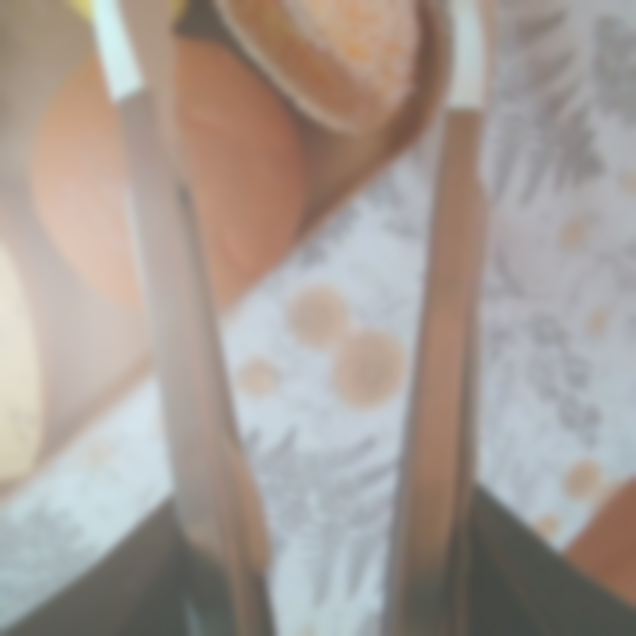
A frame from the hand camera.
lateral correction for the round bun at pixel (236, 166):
left
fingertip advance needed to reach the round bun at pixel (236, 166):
9.7 centimetres
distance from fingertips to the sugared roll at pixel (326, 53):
13.9 centimetres
